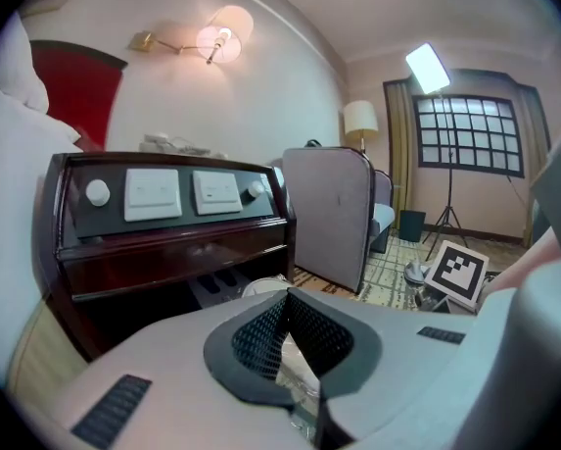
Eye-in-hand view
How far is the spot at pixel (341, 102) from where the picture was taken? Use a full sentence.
In camera coordinates, the spot at pixel (341, 102) has a depth of 1.596 meters.

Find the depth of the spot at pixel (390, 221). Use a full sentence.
Relative to the camera, the spot at pixel (390, 221) sits at a depth of 0.802 meters.

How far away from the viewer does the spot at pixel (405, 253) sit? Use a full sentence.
From the lens, the spot at pixel (405, 253) is about 1.008 meters away.

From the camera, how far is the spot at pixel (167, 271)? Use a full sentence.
The camera sees the spot at pixel (167, 271) at a depth of 0.202 meters.

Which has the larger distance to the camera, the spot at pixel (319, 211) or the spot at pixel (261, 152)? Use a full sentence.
Of the spot at pixel (319, 211) and the spot at pixel (261, 152), the more remote from the camera is the spot at pixel (261, 152).

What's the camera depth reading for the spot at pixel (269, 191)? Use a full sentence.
The distance from the camera to the spot at pixel (269, 191) is 0.373 meters.

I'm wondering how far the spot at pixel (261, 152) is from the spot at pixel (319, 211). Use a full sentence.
The vector from the spot at pixel (319, 211) to the spot at pixel (261, 152) has a length of 0.540 meters.

